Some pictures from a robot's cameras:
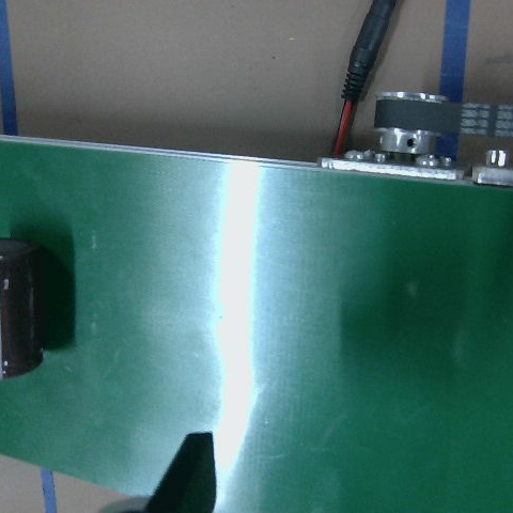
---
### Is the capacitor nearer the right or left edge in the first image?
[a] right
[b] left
b

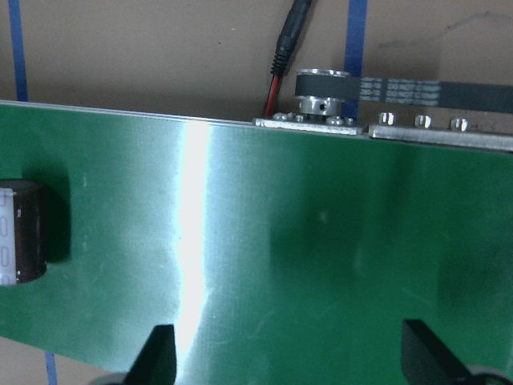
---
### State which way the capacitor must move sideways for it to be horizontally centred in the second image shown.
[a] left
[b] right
b

